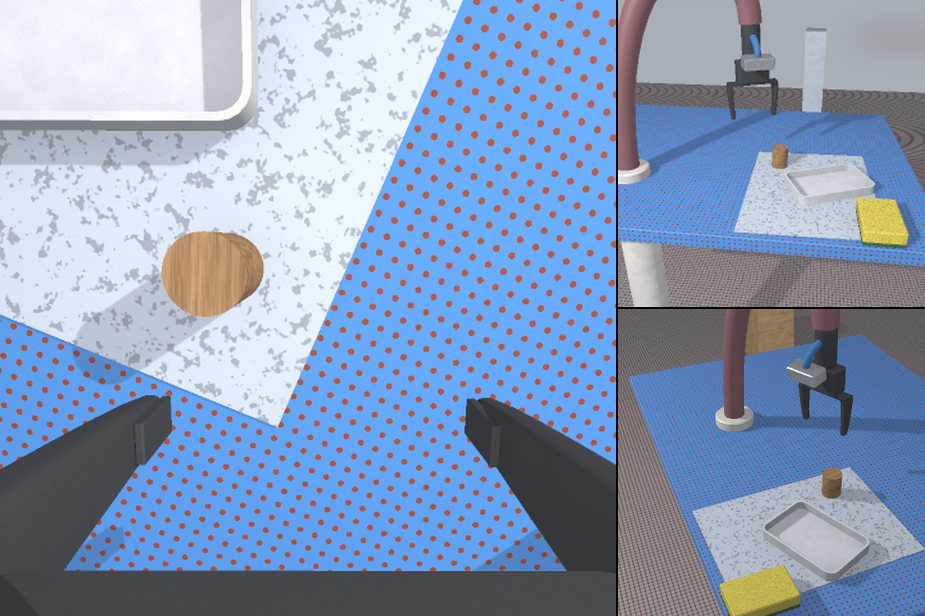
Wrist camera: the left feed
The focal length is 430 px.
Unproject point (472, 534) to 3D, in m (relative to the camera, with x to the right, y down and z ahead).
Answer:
(0.100, 0.137, 0.254)

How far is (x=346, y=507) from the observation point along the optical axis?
0.256m

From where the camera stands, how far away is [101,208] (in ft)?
0.770

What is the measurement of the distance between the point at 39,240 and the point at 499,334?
25.9 cm

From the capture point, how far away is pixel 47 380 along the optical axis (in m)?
0.254

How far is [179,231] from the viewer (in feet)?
0.769

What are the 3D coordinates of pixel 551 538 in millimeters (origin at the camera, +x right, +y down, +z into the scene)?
(47, 45, 81)

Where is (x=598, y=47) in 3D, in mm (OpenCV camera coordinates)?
(147, -131, 209)

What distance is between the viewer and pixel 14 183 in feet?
0.772

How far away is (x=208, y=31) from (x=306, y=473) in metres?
0.245

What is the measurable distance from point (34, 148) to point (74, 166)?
0.022 m

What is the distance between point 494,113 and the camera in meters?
0.217

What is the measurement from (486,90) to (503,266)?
91mm

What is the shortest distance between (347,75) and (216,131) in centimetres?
7.3

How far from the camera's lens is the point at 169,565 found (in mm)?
268

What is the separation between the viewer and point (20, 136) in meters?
0.231

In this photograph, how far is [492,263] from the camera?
228mm
